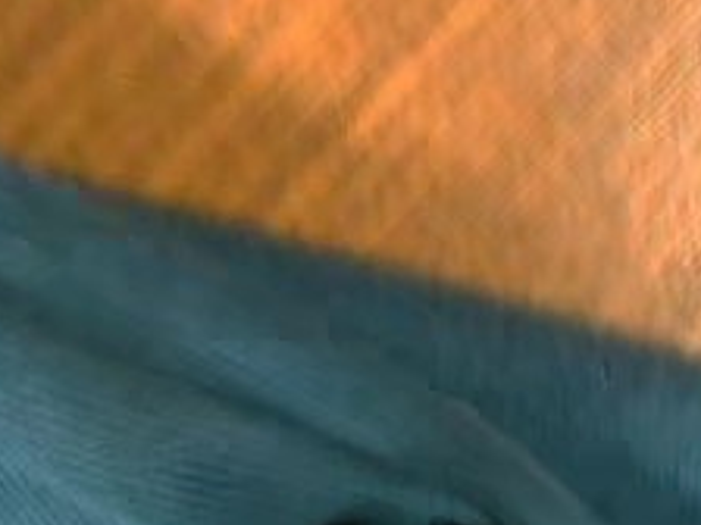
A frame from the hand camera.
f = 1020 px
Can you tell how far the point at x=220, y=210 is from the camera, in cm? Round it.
Approx. 11 cm.
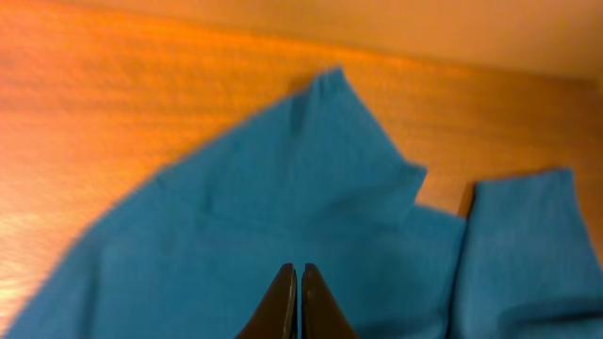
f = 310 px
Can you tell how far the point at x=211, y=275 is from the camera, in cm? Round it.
Approx. 24 cm.
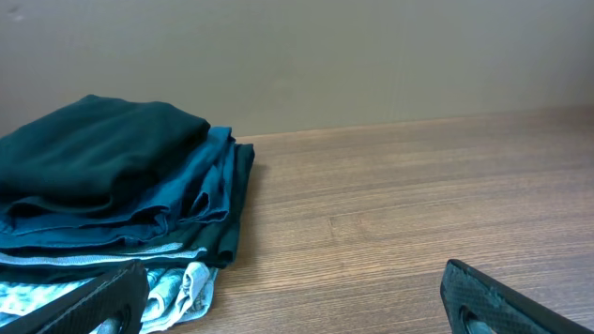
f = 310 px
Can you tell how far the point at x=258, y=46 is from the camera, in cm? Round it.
Approx. 52 cm.
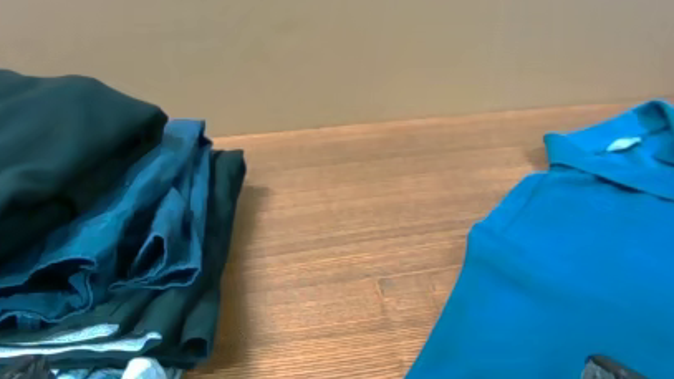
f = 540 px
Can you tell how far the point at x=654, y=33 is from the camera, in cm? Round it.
Approx. 62 cm.
